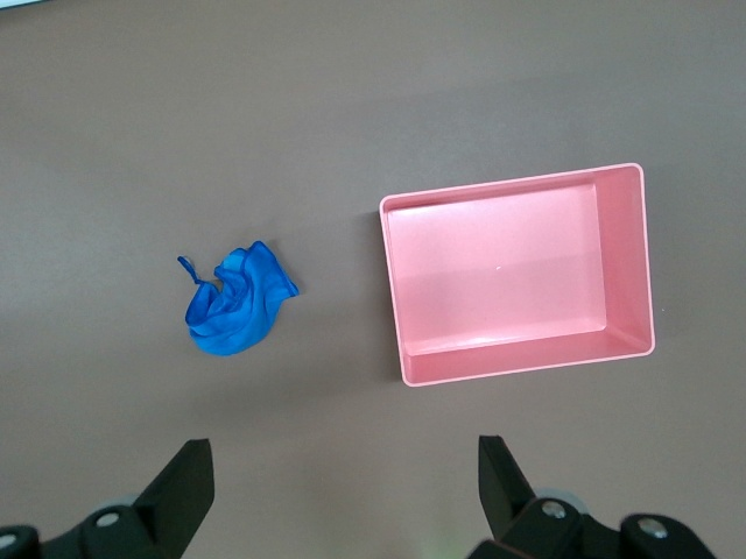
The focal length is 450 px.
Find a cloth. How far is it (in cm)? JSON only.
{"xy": [231, 319], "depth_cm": 62.8}
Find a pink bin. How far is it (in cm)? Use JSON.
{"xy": [521, 274], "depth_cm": 64.8}
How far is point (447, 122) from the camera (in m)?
0.626
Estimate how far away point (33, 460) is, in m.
0.691
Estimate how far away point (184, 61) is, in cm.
61.8
